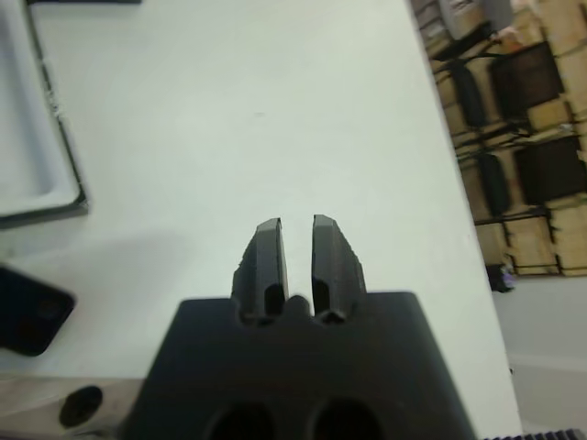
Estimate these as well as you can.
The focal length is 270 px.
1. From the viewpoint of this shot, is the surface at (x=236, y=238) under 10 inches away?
Yes
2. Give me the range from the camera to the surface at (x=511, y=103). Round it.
Looks like 84 inches.
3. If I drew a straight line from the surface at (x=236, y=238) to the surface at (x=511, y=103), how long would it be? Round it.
Roughly 110 inches.
